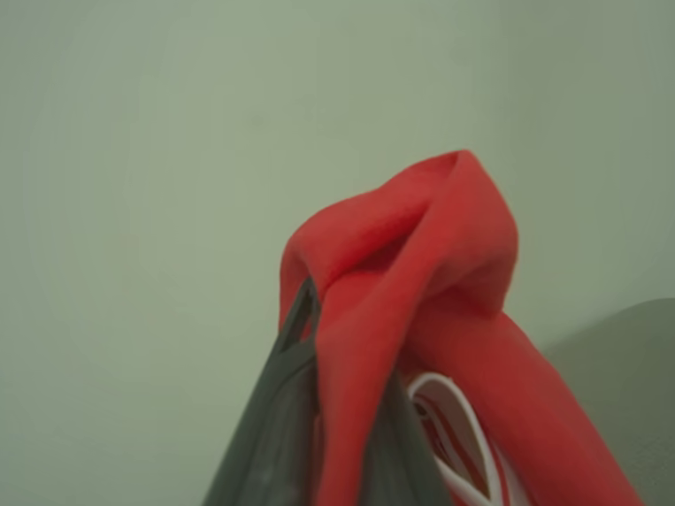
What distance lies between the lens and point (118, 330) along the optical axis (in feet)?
1.572

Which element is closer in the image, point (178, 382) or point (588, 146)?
point (178, 382)

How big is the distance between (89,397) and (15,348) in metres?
0.092

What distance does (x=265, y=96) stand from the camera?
0.493 m

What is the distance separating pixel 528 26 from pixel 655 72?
30.2cm

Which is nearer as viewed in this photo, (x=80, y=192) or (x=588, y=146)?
(x=80, y=192)

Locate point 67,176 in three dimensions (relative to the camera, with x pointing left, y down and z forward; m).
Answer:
(0.270, -0.077, 0.439)

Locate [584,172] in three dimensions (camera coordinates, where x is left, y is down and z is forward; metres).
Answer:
(-0.395, -0.128, 0.677)

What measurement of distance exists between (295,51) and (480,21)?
25.8 centimetres

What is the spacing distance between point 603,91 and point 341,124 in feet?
1.448

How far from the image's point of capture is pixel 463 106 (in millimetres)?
582

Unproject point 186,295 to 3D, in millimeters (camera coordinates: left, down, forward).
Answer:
(173, 50, 501)

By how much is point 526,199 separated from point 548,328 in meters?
0.225

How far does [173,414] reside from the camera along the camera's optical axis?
0.517 metres

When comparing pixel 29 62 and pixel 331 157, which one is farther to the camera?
pixel 331 157

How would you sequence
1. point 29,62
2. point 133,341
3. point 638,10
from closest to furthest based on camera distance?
point 29,62
point 133,341
point 638,10

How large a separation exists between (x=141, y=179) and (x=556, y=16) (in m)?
0.597

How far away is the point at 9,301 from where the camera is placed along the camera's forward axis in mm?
437

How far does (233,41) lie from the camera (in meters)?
0.472

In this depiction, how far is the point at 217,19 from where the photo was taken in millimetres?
463

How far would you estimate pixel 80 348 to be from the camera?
0.468 m

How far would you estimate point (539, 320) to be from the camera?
68.5 centimetres

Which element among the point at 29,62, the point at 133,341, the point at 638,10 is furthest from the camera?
the point at 638,10
